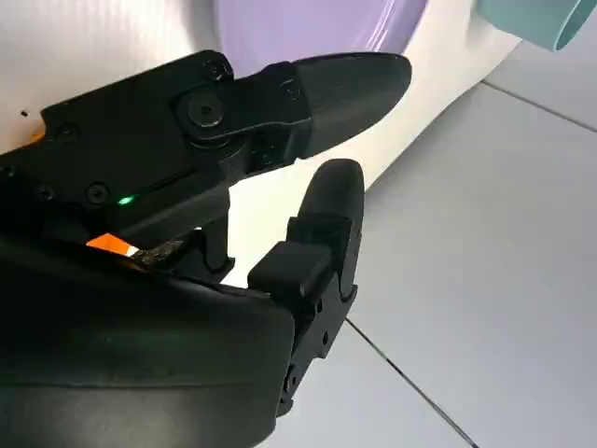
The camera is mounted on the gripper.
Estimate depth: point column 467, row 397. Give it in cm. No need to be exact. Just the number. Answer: 44
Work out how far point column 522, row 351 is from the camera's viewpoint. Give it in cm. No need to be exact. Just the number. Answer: 44
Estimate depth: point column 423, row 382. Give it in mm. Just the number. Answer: 466
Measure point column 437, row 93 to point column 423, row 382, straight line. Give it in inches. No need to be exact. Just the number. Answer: 15
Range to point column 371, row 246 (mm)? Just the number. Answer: 558
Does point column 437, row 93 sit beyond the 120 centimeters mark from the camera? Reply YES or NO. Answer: NO
